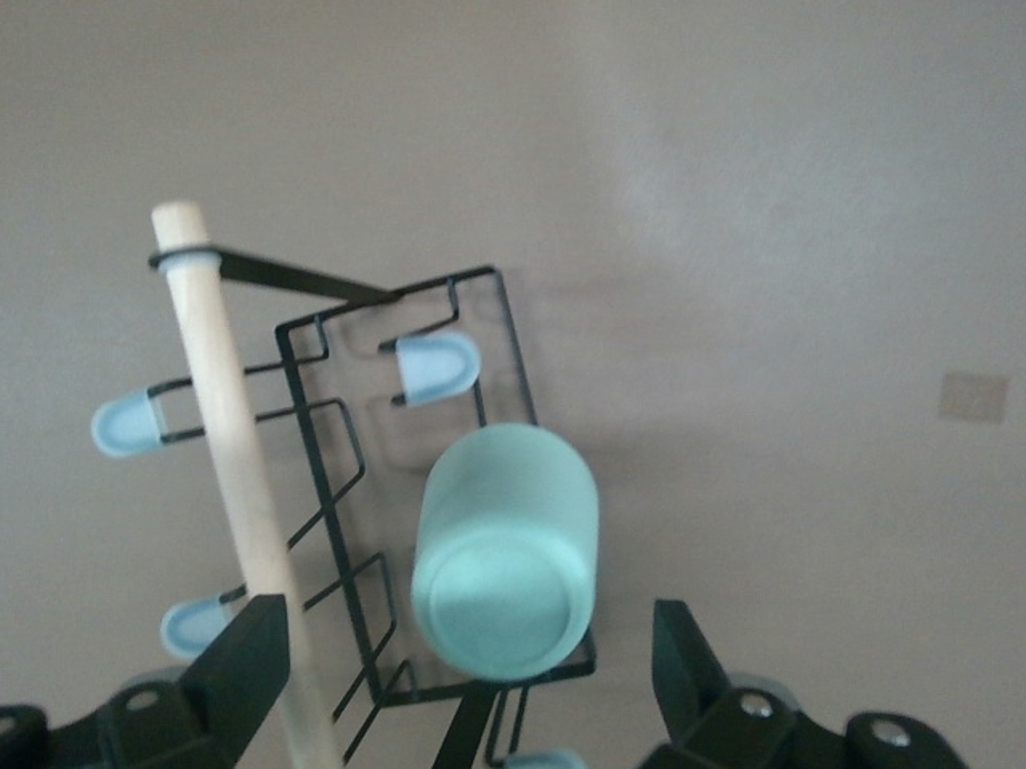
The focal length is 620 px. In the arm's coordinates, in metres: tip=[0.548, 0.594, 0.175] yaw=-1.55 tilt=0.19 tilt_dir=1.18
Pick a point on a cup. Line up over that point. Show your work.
Cup: at (505, 553)
Going straight down, the gripper lands at: (493, 582)
Error right in the picture ≈ 0.003 m
Error up in the picture ≈ 0.009 m
Picture right, in the arm's axes = (cos(yaw), sin(yaw)) = (cos(-1.55), sin(-1.55)) = (0.021, -1.000)
Picture up, in the arm's axes = (-sin(yaw), cos(yaw)) = (1.000, 0.021)
Move = error right × picture right + error up × picture up = 0.003 × (0.021, -1.000) + 0.009 × (1.000, 0.021) = (0.009, -0.003) m
New position = tip + move = (0.548, 0.594) + (0.009, -0.003) = (0.557, 0.591) m
Length of the move = √(0.009² + (-0.003)²) = 0.009 m
Lined up to begin with (within 0.02 m)? 0.009 < 0.02, so yes
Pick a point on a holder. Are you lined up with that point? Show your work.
Holder: at (310, 423)
Going straight down, the gripper lands at: (493, 582)
Error right in the picture ≈ -0.136 m
Error up in the picture ≈ 0.032 m
Picture right, in the arm's axes = (cos(yaw), sin(yaw)) = (cos(-1.55), sin(-1.55)) = (0.021, -1.000)
Picture up, in the arm's axes = (-sin(yaw), cos(yaw)) = (1.000, 0.021)
Move = error right × picture right + error up × picture up = -0.136 × (0.021, -1.000) + 0.032 × (1.000, 0.021) = (0.029, 0.137) m
New position = tip + move = (0.548, 0.594) + (0.029, 0.137) = (0.577, 0.731) m
Length of the move = √(0.029² + 0.137²) = 0.140 m
Lined up (within 0.02 m)? 0.140 ≥ 0.02, so no
